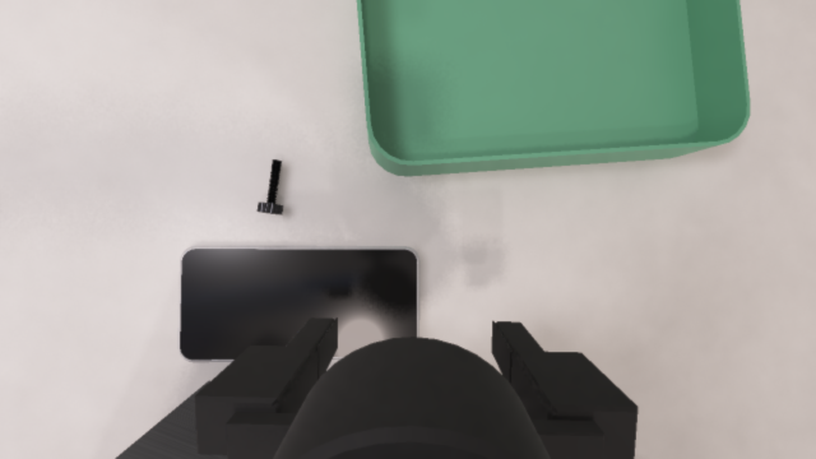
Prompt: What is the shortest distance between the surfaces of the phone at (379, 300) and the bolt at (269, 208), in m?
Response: 0.019 metres

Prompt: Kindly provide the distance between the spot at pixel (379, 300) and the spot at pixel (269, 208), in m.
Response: 0.085 metres

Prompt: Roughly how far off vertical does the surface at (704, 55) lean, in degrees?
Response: 0 deg

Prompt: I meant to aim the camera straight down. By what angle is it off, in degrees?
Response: 5 deg

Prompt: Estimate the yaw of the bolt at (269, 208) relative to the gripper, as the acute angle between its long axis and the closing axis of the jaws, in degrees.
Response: 84 deg

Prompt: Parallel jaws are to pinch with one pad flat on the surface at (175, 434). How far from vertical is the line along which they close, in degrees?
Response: 90 deg

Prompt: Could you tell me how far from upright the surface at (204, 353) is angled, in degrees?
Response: 87 deg

